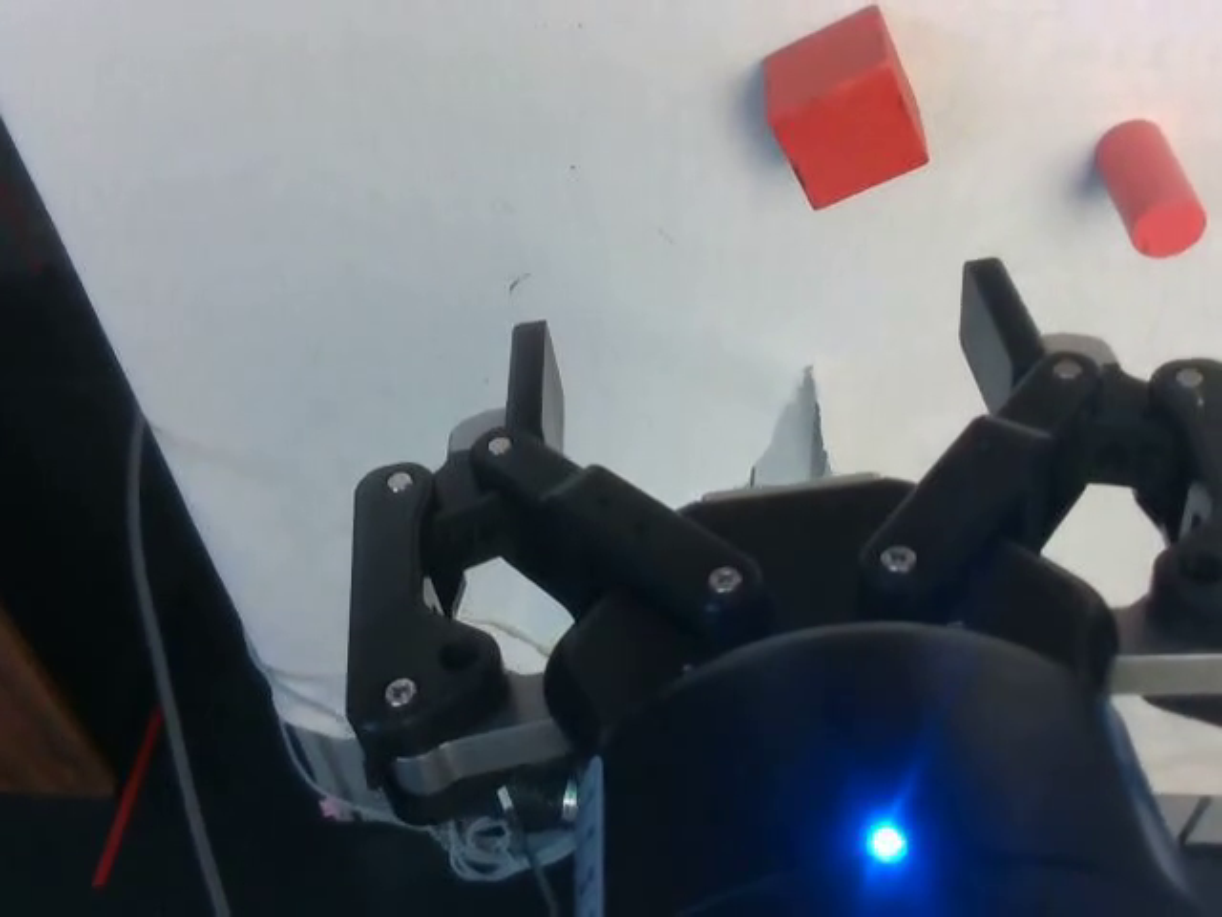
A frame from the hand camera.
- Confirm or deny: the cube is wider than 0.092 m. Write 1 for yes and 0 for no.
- 0
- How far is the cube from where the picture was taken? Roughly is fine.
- 0.45 m
